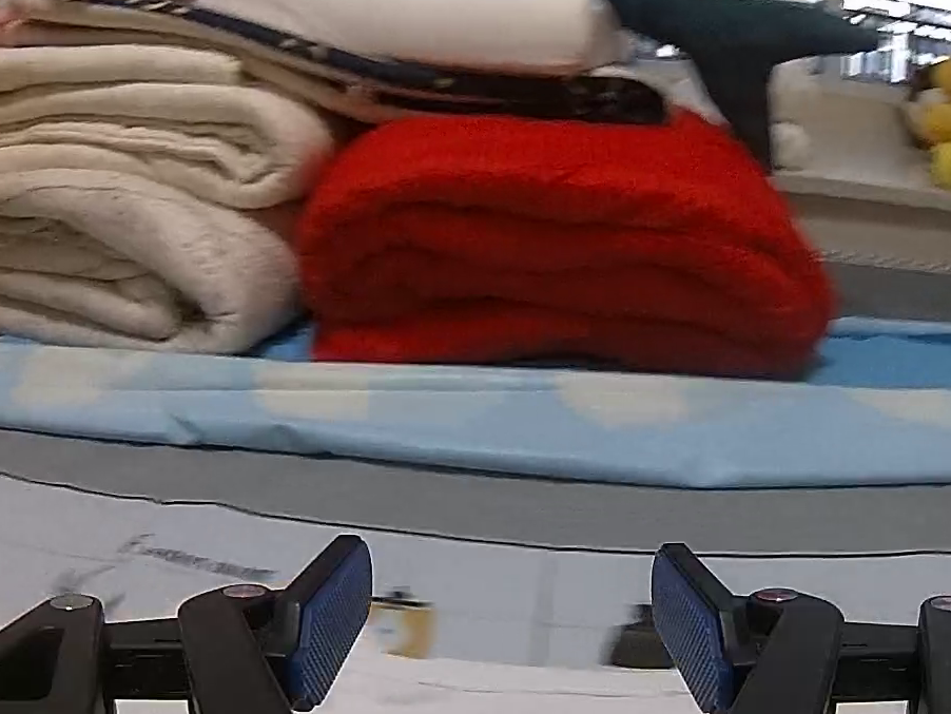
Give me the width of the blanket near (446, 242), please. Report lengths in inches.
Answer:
9.5 in
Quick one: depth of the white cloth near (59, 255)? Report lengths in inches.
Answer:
33.3 in
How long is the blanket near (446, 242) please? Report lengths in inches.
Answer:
20.9 in
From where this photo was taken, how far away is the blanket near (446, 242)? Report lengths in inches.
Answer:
30.7 in
